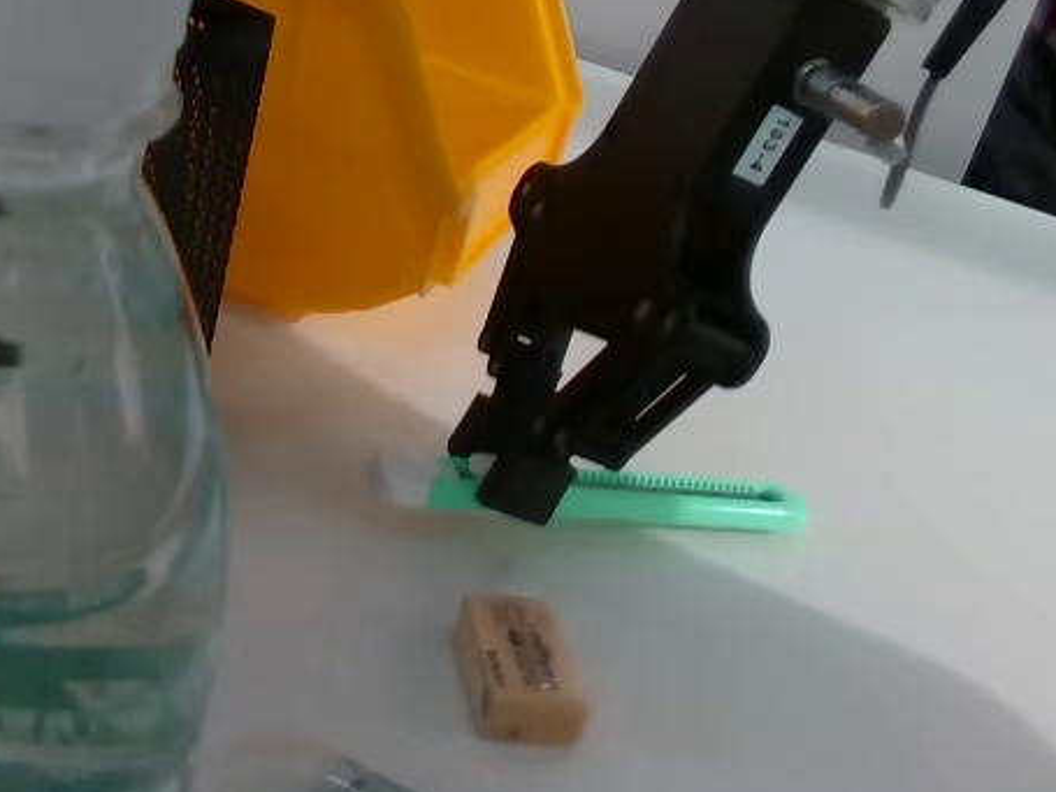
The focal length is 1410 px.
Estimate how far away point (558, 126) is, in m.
0.502
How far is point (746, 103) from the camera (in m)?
0.308
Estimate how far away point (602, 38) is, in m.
0.835
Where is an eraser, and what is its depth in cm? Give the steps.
Position in the image: (518, 667)
Opposite edges: (498, 597), (540, 745)
Apparent span = sqrt((540 - 498)^2 + (745 - 597)^2) = 154 px
Actual span: about 3.3 cm
Depth = focal length * actual span / apparent span = 1410 * 3.3 / 154 = 30.2 cm
